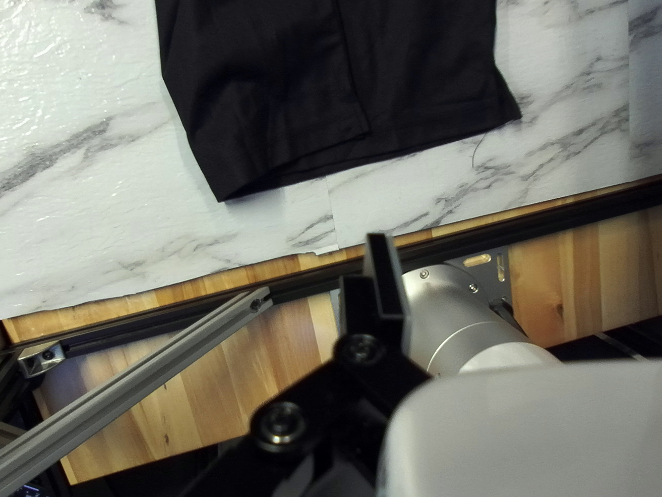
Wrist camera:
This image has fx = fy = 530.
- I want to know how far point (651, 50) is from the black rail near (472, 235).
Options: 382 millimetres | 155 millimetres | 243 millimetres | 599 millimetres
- 243 millimetres
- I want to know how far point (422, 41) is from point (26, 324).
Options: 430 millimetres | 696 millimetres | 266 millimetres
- 430 millimetres
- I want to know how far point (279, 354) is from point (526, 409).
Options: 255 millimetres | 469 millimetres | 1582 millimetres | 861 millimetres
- 469 millimetres
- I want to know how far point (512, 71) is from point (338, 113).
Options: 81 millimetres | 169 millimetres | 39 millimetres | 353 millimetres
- 169 millimetres
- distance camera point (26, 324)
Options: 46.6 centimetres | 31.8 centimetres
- 46.6 centimetres
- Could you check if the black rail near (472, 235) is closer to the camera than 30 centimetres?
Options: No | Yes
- No
